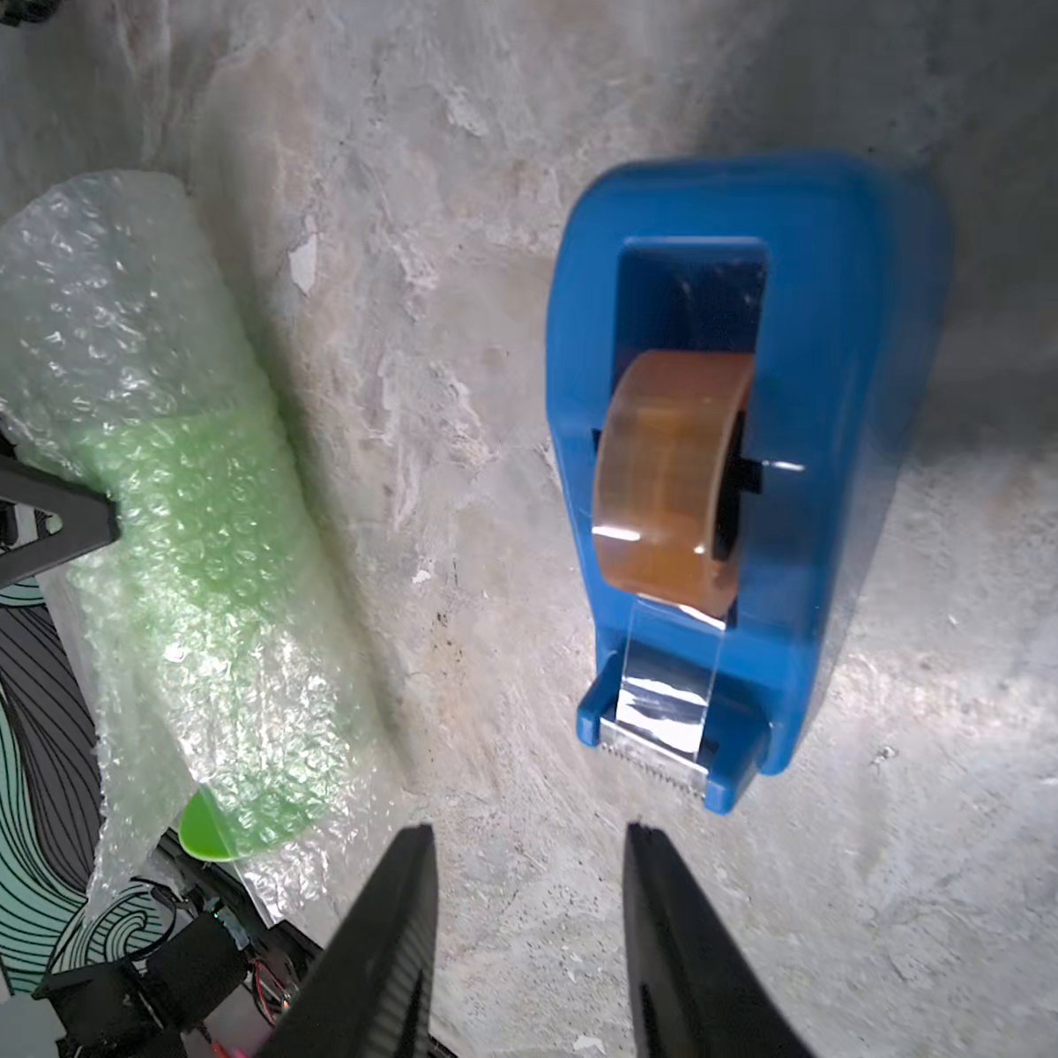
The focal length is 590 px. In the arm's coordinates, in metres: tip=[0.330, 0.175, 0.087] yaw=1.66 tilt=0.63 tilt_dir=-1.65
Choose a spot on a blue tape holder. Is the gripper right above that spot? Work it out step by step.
Blue tape holder: pixel (838, 412)
Going straight down, the gripper lands at: (627, 723)
Error right in the image ≈ 0.029 m
Error up in the image ≈ 0.066 m
Image right, in the arm's axes = (cos(yaw), sin(yaw)) = (cos(1.66), sin(1.66)) = (-0.089, 0.996)
Image up, in the arm's axes = (-sin(yaw), cos(yaw)) = (-0.996, -0.089)
Move = error right * image right + error up * image up = 0.029 * (-0.089, 0.996) + 0.066 * (-0.996, -0.089) = (-0.068, 0.023) m
Target = tip + move = (0.330, 0.175) + (-0.068, 0.023) = (0.262, 0.198) m
Distance to move = sqrt((-0.068)^2 + 0.023^2) = 0.072 m
Lined up (within 0.02 m)? 0.072 >= 0.02, so no
